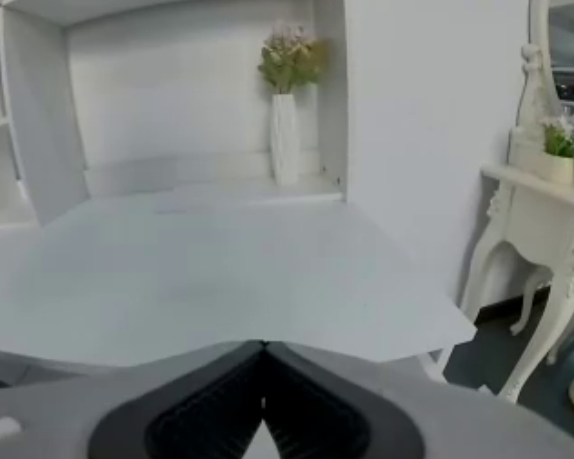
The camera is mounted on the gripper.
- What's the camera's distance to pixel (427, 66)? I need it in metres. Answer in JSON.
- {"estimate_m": 0.689}
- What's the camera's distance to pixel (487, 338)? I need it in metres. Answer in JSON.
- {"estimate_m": 1.175}
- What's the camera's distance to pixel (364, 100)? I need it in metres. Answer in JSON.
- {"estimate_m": 0.714}
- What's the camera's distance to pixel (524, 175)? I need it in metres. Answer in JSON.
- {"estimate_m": 0.743}
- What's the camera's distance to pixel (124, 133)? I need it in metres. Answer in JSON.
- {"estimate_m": 0.662}
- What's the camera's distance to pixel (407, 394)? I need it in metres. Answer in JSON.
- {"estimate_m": 0.069}
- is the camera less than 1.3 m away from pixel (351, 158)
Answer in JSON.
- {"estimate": true}
